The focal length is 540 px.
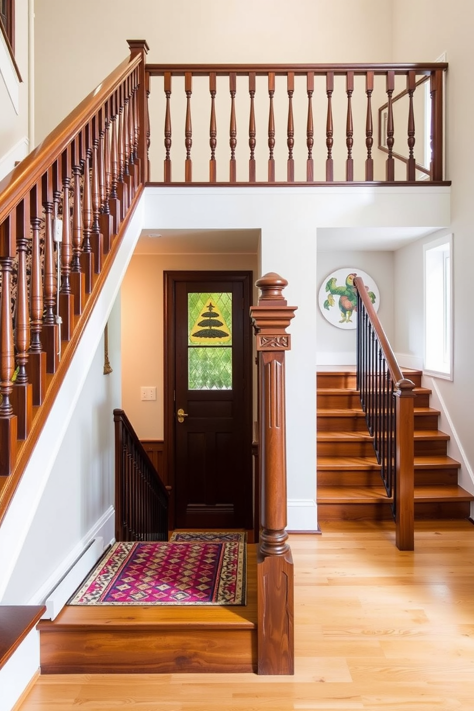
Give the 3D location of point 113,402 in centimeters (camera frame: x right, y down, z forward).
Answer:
(-90, 34, 393)

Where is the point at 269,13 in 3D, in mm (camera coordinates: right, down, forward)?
(346, -3617, 5680)

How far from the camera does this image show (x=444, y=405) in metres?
4.37

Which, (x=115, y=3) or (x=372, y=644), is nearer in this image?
(x=372, y=644)

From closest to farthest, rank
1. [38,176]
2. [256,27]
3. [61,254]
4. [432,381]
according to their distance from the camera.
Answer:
[38,176] < [61,254] < [432,381] < [256,27]

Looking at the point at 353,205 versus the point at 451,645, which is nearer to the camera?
the point at 451,645

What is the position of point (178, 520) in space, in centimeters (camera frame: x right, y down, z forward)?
(-62, 174, 567)

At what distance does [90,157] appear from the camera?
246cm

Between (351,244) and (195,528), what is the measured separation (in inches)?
130

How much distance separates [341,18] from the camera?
5715 mm

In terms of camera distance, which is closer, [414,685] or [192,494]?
[414,685]

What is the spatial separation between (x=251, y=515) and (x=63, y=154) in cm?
441

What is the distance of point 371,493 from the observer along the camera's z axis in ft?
13.0

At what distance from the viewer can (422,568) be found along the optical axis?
10.2 ft

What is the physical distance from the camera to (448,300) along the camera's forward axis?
15.6 ft

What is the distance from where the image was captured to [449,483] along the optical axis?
4.07 meters

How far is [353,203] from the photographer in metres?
3.88

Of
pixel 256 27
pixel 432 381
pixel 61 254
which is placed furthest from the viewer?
pixel 256 27

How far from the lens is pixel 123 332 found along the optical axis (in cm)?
567

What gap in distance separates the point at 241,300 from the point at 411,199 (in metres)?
2.17

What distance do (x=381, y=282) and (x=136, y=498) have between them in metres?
3.33

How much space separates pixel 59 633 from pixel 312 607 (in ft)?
4.01

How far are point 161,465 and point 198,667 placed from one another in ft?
11.2
